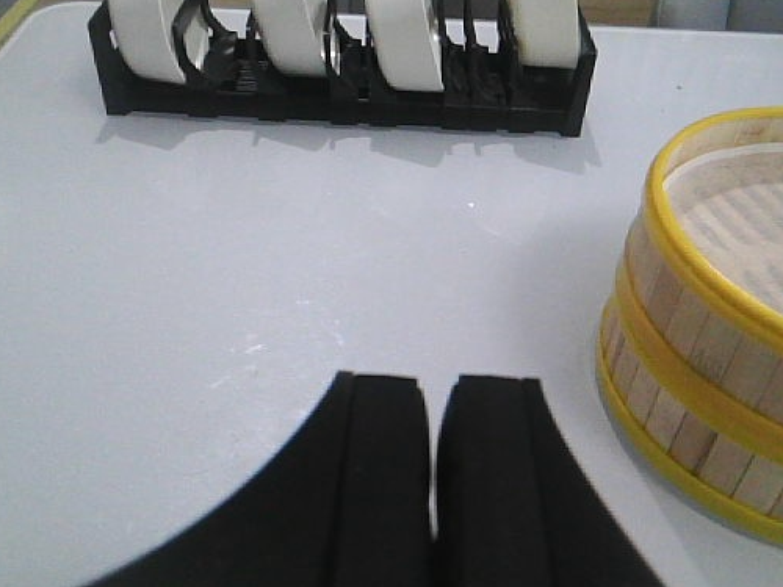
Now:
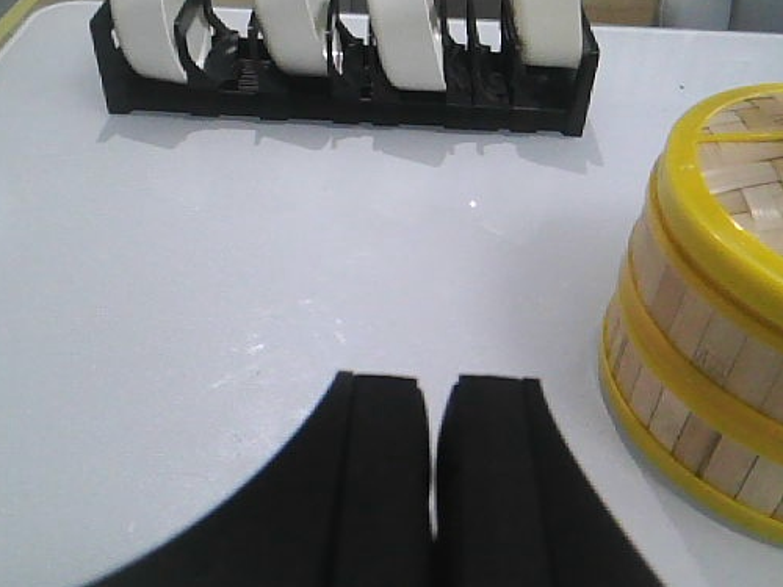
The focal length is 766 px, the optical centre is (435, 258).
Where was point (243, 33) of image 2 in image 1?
[241, 34]
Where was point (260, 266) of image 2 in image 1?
[258, 267]
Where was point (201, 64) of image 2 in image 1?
[199, 65]
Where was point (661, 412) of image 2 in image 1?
[657, 411]
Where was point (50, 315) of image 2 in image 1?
[49, 316]
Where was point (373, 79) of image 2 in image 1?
[370, 79]
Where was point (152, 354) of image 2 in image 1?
[151, 355]
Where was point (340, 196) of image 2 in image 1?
[338, 197]
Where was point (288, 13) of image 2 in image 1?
[286, 14]
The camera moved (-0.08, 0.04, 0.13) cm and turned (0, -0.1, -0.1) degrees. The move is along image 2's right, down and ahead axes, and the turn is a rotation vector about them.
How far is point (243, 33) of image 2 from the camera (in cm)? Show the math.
Match in image 1: (241, 34)
Lens distortion: small
With the camera's turn undone = (241, 34) rotated by (0, 0.1, 0.1) degrees = (243, 34)
Parallax in y = 34 − 33 = 1 px, too small to triangulate
Estimated depth ≈ 74.3 cm
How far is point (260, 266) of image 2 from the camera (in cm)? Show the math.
Match in image 1: (258, 267)
Lens distortion: small
With the camera's turn undone = (258, 267) rotated by (0, 0.1, 0.1) degrees = (259, 267)
Parallax in x = 259 − 260 = -1 px, too small to triangulate
Estimated depth ≈ 51.2 cm
